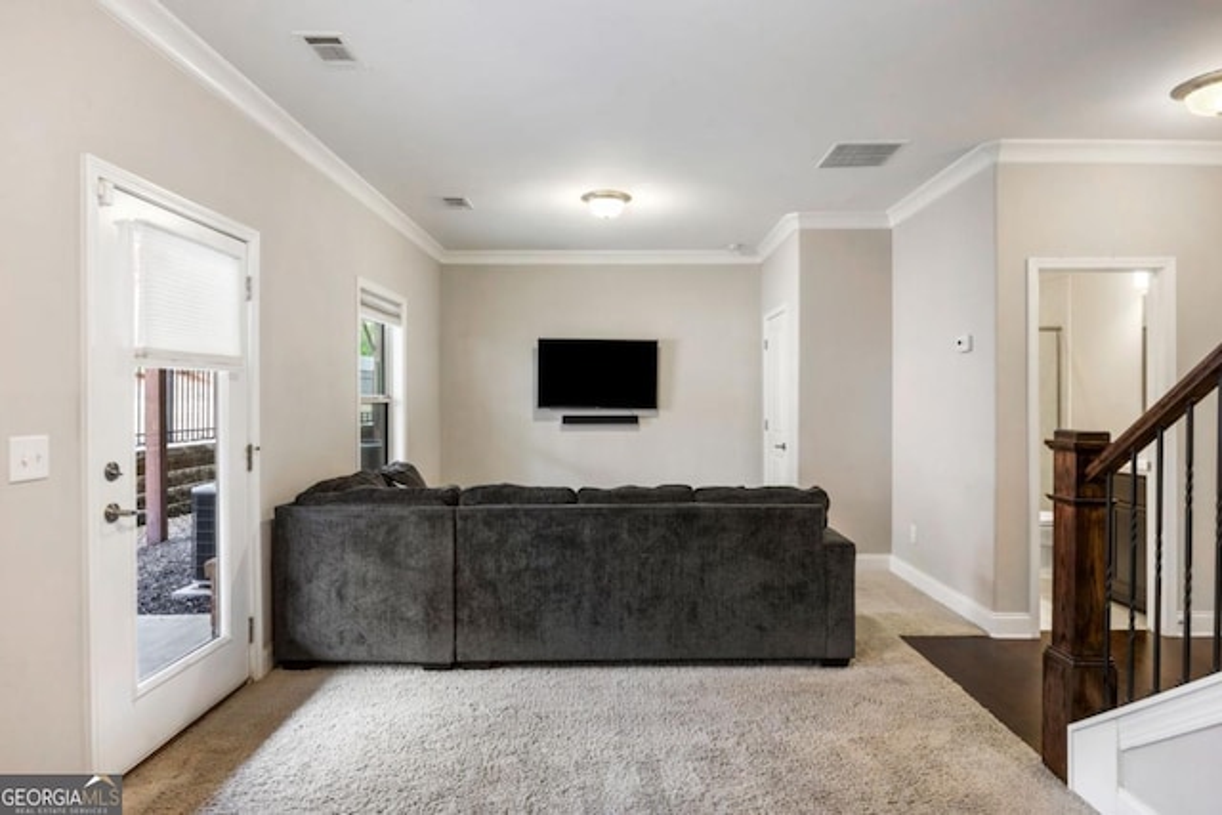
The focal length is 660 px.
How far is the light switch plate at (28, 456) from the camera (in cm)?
188.6
